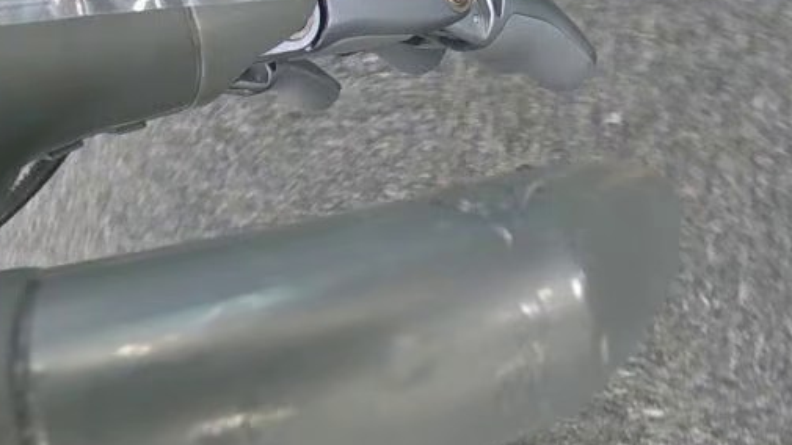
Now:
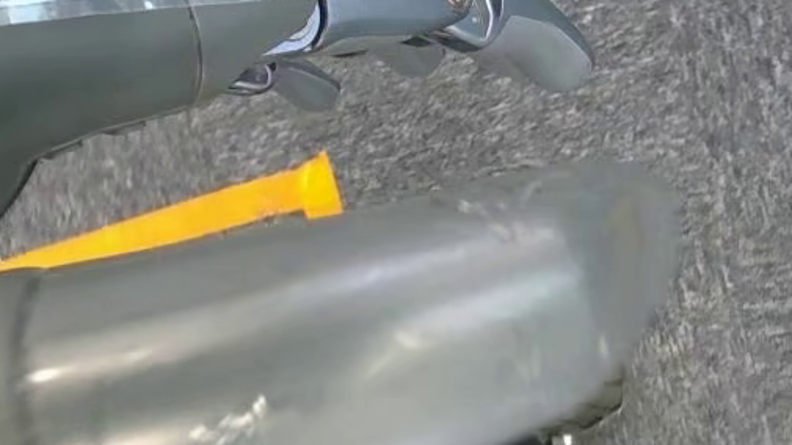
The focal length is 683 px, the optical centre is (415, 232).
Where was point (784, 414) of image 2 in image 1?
out of view
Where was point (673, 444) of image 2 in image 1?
out of view
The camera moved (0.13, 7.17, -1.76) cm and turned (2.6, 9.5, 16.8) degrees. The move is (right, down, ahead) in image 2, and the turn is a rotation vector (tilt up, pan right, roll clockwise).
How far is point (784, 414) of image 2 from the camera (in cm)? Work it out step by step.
In image 1: out of view, so can't triangulate
Estimated depth: about 33.6 cm
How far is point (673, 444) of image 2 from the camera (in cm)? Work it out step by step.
In image 1: out of view, so can't triangulate
Estimated depth: about 35.6 cm
